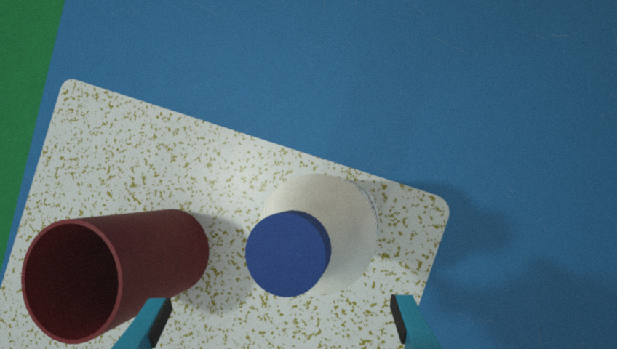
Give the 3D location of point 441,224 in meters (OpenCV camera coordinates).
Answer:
(0.112, 0.042, 0.275)

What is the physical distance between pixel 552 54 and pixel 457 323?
232 mm

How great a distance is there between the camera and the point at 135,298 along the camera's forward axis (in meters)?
0.227

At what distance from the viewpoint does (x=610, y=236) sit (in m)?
0.249

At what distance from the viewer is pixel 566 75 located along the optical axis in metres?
0.260

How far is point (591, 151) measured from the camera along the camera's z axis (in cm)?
25.4

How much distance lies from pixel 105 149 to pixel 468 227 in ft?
1.205

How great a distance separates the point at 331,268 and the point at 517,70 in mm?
242

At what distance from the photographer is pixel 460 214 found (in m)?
0.273

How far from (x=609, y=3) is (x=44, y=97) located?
0.551 meters

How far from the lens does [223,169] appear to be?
1.052 feet

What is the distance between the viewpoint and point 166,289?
0.866 ft

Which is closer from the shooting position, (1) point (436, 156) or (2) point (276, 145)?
(1) point (436, 156)

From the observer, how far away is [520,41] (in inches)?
10.57

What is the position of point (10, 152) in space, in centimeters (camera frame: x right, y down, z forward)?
(-127.8, -9.5, 140.4)

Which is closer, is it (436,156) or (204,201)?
(436,156)

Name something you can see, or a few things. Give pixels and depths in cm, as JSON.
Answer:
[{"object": "bottle", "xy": [304, 242], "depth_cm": 11.5}, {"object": "mug", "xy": [88, 273], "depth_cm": 27.9}]
